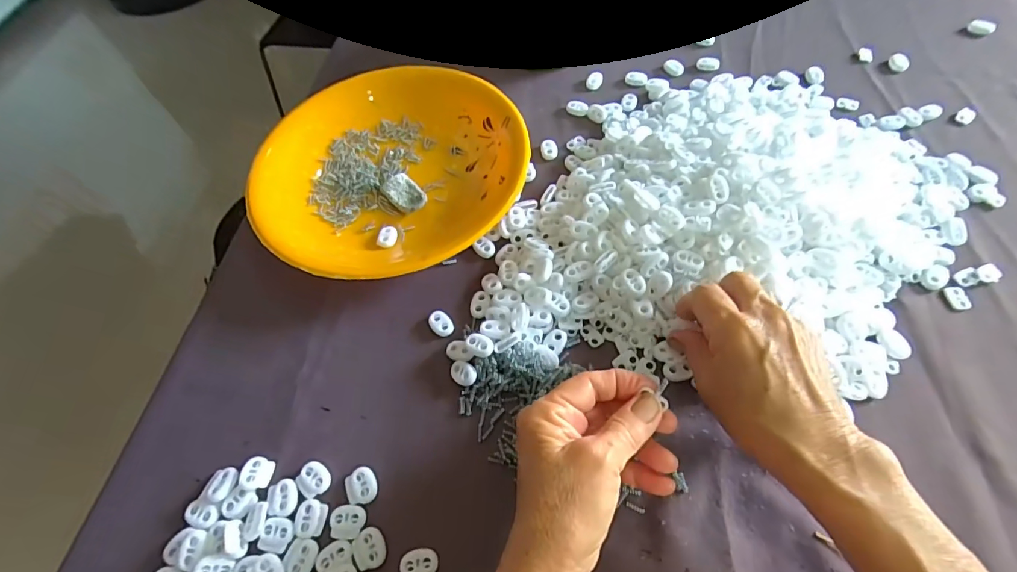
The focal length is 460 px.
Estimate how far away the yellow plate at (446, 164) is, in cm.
41.7
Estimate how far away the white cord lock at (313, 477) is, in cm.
30.2
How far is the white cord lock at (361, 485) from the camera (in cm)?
29.8
